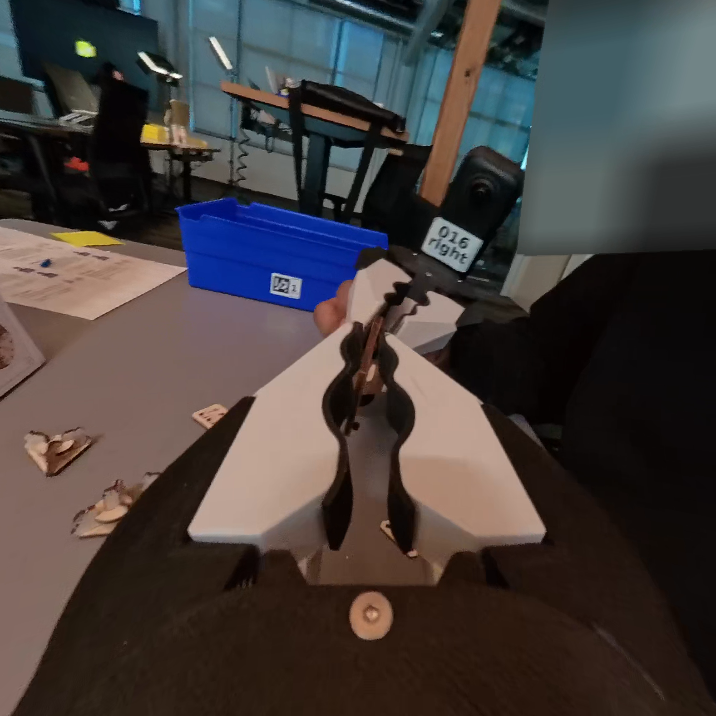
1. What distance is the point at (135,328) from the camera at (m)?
0.398 meters, roughly.
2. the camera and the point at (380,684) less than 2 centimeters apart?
nope
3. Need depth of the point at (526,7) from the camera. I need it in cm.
Maybe 322.2 centimeters.
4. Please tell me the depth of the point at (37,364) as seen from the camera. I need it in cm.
30.8 centimeters.
